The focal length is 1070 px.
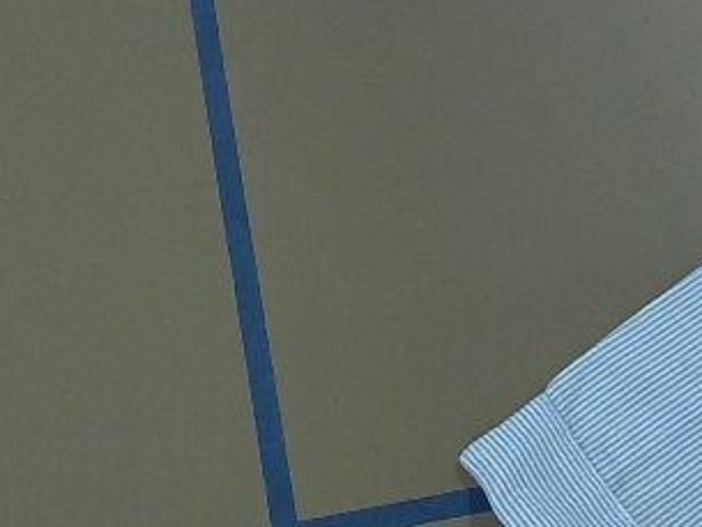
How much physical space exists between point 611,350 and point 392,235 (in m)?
0.101

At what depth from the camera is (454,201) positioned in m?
0.446

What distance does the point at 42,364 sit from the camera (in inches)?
16.55

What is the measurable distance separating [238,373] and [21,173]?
119 millimetres

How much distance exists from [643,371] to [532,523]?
7.8cm

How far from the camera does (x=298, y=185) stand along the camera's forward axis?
1.461 ft

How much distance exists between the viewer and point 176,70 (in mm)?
459

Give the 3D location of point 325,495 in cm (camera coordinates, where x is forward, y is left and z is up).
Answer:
(40.9, 1.0, -8.9)

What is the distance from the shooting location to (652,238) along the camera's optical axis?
445 millimetres

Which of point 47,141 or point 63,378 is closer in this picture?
point 63,378

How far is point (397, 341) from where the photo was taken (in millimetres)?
427

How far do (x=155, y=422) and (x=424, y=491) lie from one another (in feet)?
0.348

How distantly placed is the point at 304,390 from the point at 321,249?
2.28 inches

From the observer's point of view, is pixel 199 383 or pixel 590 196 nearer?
pixel 199 383

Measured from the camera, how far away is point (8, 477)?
0.407 m

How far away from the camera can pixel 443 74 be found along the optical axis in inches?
18.21

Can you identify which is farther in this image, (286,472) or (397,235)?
(397,235)

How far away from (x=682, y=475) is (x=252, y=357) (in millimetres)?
176

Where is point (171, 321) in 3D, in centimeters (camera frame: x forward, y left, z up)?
(42.7, 7.0, -2.3)

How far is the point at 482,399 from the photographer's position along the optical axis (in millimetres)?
422

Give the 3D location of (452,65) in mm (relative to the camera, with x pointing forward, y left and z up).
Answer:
(464, -44, 85)
